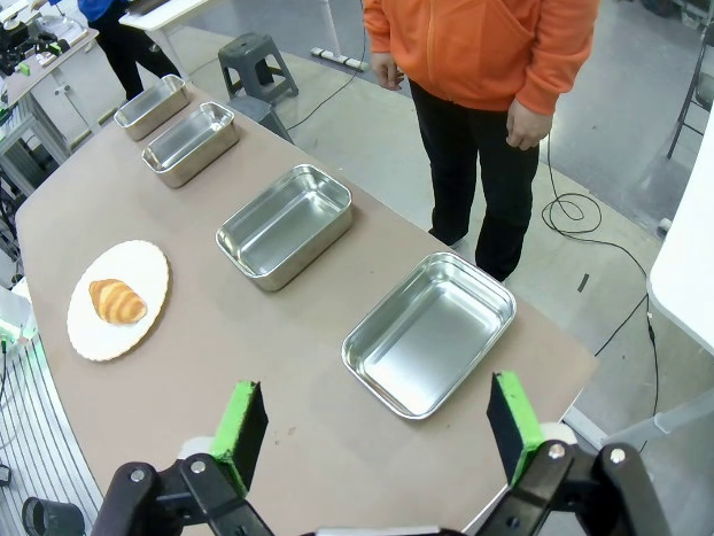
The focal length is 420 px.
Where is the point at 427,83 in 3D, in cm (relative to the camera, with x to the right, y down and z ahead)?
(14.5, -37.9, 78.4)

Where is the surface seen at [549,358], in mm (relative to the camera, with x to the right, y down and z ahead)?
(229, 107, 448)

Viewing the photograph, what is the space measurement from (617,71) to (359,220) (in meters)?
2.405

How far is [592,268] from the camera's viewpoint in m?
1.421

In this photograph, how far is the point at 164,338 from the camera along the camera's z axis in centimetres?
56.0

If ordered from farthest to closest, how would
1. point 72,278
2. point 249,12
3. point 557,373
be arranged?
point 249,12
point 72,278
point 557,373

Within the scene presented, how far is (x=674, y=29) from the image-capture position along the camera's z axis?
2.189 m

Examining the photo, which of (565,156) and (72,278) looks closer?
(72,278)

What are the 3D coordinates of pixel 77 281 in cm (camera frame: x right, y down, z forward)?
(-52.8, 2.4, 65.9)

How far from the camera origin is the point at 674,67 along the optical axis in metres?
1.952

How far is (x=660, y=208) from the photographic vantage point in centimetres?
148.6

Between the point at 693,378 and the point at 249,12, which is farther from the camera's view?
the point at 249,12

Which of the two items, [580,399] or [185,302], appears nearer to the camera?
[185,302]

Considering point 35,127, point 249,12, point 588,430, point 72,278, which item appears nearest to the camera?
point 72,278

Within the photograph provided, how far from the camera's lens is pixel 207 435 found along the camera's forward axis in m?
0.472

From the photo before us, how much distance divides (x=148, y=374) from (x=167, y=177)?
0.363 meters

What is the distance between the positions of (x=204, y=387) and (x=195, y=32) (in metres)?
3.939

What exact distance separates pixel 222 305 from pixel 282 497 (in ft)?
0.920

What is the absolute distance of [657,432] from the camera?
2.450 feet

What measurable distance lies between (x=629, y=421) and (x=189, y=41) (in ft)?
13.643

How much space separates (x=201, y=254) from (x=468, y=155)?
0.829 metres

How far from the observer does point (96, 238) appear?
2.321ft

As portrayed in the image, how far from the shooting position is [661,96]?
6.023ft
